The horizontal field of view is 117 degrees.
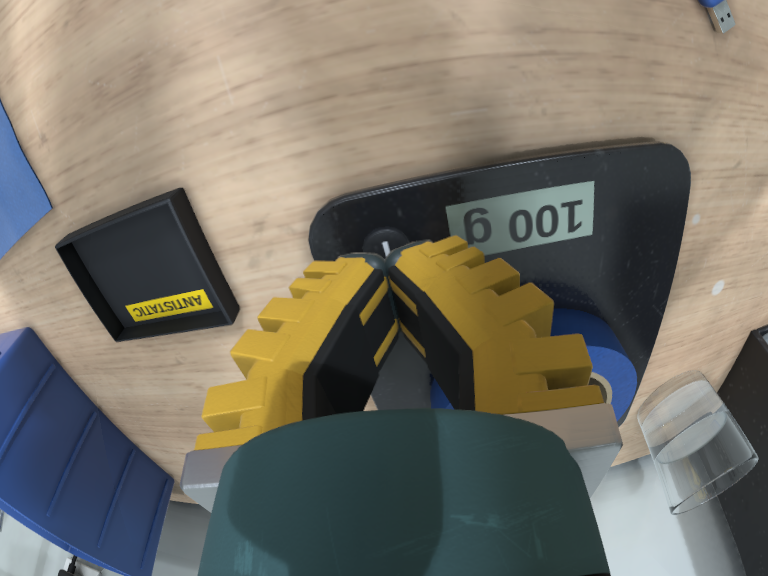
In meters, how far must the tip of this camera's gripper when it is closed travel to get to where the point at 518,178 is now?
0.065

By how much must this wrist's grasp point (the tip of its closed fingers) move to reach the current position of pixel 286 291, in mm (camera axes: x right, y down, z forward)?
(-51, -4, 60)

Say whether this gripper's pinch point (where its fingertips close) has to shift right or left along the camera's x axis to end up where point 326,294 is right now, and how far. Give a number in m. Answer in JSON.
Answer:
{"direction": "left", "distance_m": 0.019}

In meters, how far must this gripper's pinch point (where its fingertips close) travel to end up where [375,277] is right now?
0.015

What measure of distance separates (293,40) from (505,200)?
0.098 m

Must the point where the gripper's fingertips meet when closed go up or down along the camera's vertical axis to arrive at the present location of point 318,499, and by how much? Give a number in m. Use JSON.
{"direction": "down", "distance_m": 0.018}

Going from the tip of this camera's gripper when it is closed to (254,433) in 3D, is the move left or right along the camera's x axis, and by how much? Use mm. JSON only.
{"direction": "left", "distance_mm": 28}

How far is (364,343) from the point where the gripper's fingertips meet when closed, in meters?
0.020

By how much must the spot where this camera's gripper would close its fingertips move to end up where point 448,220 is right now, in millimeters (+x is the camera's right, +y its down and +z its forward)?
(21, -30, 18)

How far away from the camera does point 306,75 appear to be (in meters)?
0.121

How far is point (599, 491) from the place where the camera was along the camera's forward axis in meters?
0.310

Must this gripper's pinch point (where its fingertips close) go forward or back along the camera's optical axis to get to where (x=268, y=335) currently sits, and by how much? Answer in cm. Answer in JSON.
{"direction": "back", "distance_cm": 2.8}

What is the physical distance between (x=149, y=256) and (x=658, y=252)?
0.247m

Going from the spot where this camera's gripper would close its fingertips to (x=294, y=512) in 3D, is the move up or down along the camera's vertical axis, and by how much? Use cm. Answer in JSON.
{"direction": "down", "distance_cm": 2.0}

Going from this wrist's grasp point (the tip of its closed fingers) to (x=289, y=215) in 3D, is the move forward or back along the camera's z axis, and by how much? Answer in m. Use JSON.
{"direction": "forward", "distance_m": 0.037}

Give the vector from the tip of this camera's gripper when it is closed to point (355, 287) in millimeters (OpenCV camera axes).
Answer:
(-11, -6, -15)

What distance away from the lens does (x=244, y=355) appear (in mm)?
86

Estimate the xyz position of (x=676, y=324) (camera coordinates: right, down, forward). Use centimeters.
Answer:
(19.3, 2.4, 19.4)

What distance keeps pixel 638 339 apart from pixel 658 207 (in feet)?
0.269

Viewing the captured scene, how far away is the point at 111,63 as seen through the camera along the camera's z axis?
0.109 metres
